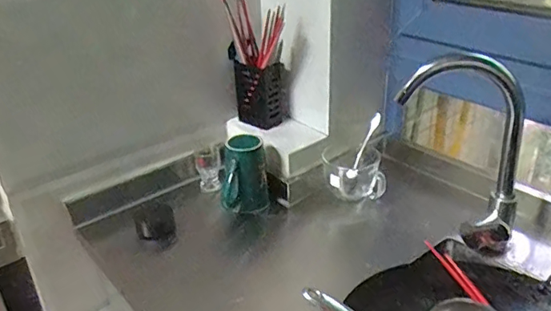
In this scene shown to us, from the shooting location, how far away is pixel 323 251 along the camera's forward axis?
95.7 centimetres

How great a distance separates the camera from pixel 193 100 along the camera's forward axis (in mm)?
1013

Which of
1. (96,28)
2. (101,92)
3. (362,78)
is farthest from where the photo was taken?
(362,78)

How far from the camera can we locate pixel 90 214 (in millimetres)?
893

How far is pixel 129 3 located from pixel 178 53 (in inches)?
7.72

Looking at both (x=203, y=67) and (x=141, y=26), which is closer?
(x=141, y=26)

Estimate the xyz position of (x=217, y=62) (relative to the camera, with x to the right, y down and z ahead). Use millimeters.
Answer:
(-114, -182, 1001)

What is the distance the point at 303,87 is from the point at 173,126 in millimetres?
265

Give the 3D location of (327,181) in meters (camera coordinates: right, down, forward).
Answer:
(0.094, 0.047, 0.924)

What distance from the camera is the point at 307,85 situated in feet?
3.22

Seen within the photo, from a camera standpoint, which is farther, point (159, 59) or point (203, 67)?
point (203, 67)

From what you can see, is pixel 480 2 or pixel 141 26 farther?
pixel 480 2

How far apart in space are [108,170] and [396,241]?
1.762ft

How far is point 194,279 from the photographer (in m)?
0.98

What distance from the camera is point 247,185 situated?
0.91 m

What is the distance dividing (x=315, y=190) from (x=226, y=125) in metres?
0.25

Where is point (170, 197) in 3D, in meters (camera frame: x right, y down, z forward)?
(-0.200, 0.080, 0.974)

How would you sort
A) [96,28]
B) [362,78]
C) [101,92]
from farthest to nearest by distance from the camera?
[362,78], [101,92], [96,28]

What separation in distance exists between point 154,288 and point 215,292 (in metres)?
0.12

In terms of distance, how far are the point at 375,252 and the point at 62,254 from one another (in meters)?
0.56

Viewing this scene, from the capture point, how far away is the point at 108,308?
3.176 ft

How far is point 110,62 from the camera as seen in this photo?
32.32 inches

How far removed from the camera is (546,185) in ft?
4.74
